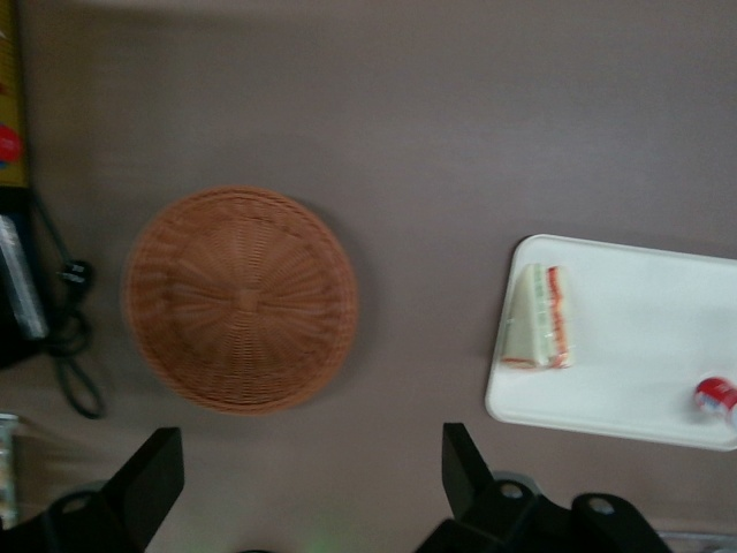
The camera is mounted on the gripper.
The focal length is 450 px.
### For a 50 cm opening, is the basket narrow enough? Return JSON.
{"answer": true}

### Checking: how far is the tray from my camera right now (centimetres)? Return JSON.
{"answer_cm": 60.6}

